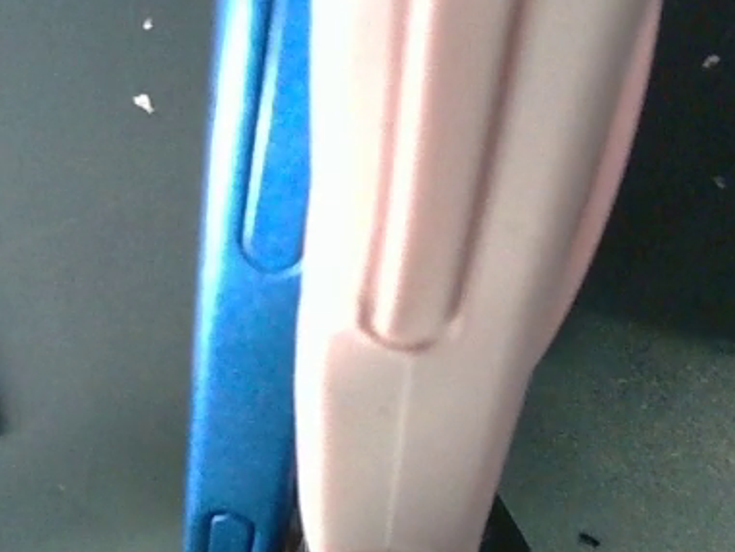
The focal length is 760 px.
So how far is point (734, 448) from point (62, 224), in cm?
17.7 cm
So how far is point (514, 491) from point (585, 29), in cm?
11.3 cm
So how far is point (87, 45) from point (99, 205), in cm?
4.1 cm
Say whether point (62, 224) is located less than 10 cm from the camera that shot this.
no
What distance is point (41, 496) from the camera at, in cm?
29.0 cm
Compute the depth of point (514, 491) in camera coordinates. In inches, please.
5.5 in
